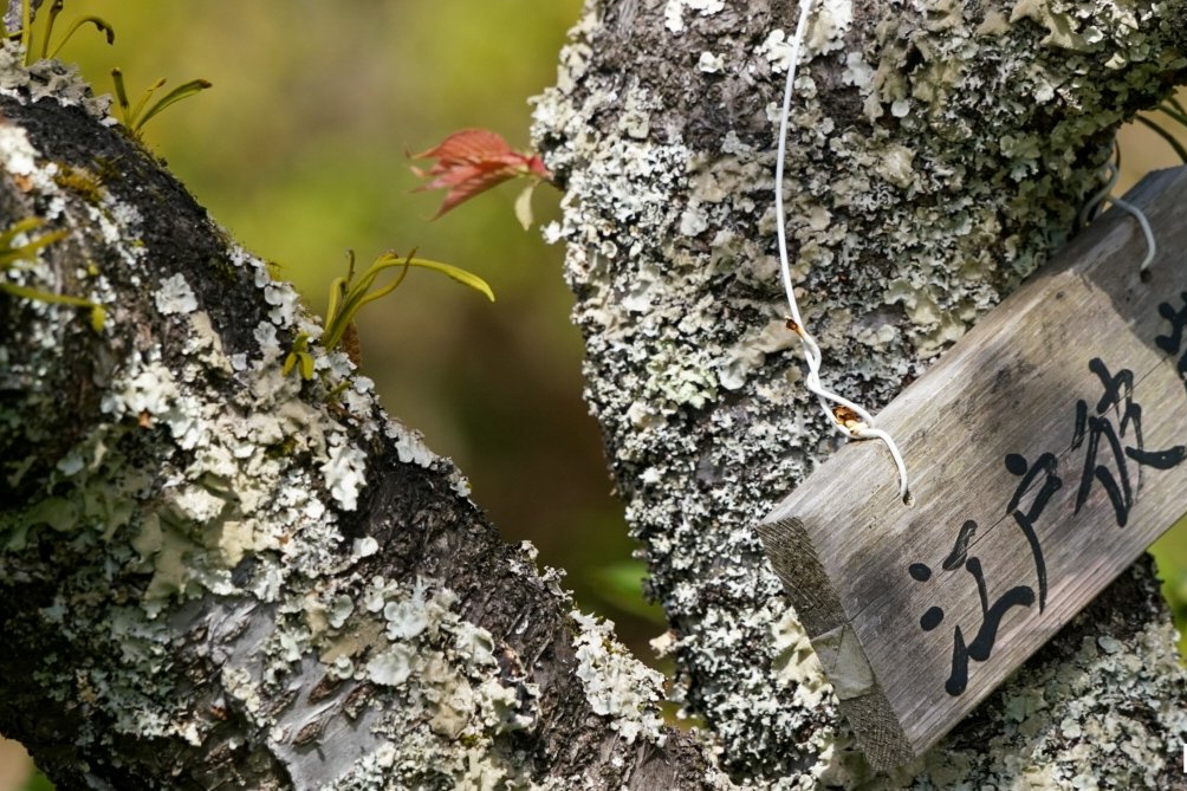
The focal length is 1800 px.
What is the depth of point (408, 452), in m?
0.424
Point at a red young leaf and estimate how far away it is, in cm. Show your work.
Position in the image: (474, 164)
Edge pixels: (413, 170), (542, 159)
Size in pixels = √((542 - 413)² + (170 - 159)²) = 129 px
Actual size ≈ 4.0 cm
Depth = focal length × actual size / size in pixels = 1800 × 4.0 / 129 = 55.8 cm
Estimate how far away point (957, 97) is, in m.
0.465
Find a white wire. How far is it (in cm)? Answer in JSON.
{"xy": [782, 219], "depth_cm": 47.0}
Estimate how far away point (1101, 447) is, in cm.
48.4
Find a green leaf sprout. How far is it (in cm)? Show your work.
Position in the image: (363, 297)
Edge pixels: (280, 370), (441, 261)
Size in pixels = √((441 - 280)² + (370 - 261)²) = 194 px
Actual size ≈ 4.5 cm
Depth = focal length × actual size / size in pixels = 1800 × 4.5 / 194 = 41.8 cm
